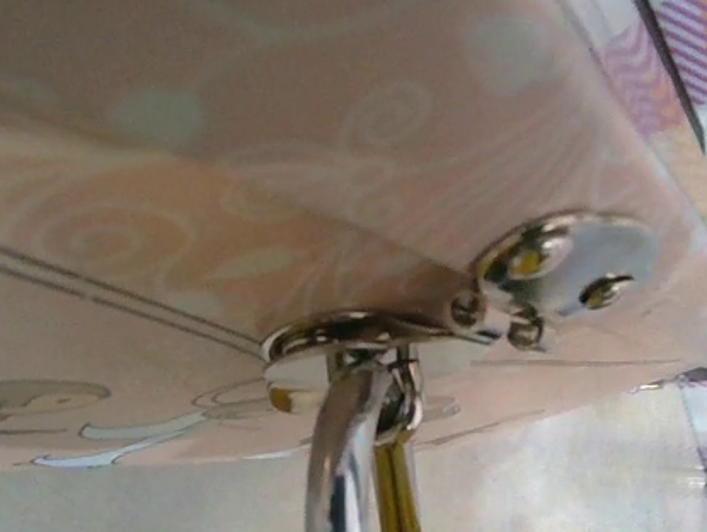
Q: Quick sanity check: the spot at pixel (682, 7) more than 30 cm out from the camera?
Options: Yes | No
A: Yes
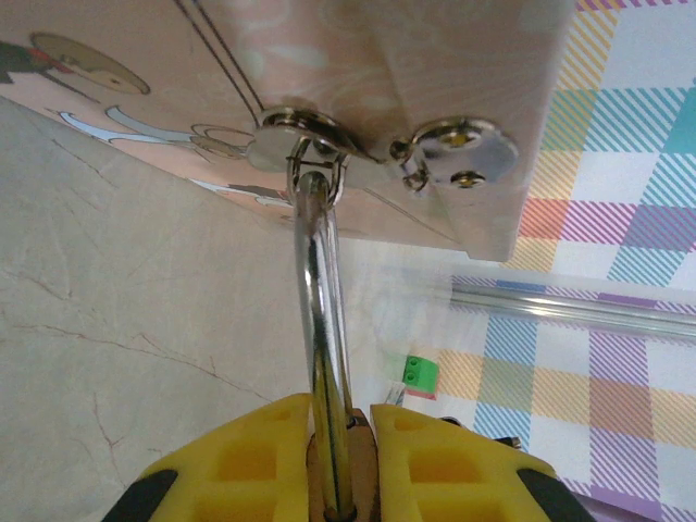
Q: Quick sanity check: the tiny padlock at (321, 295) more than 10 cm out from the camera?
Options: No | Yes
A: No
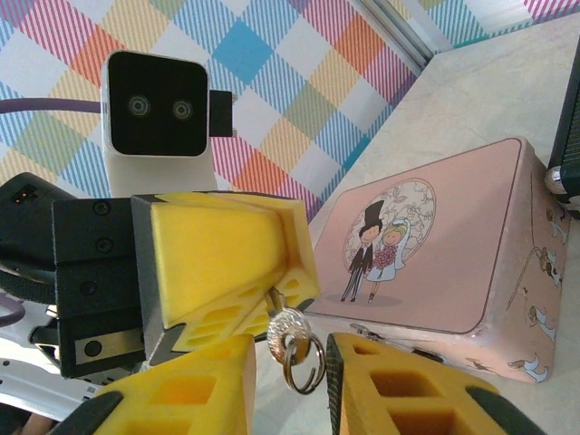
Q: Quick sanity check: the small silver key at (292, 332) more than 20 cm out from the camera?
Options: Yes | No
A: No
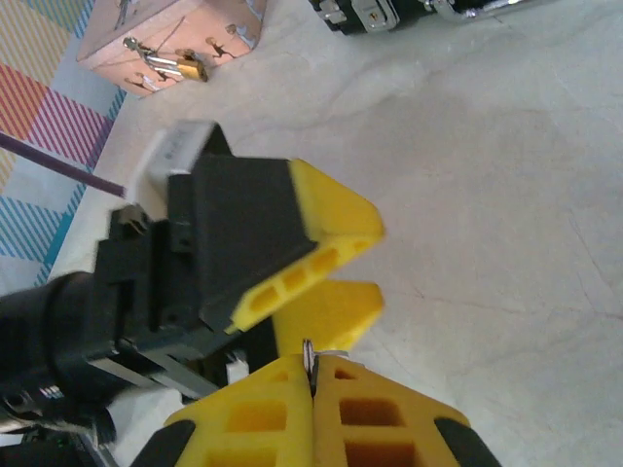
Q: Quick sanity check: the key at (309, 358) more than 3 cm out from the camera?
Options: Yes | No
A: Yes
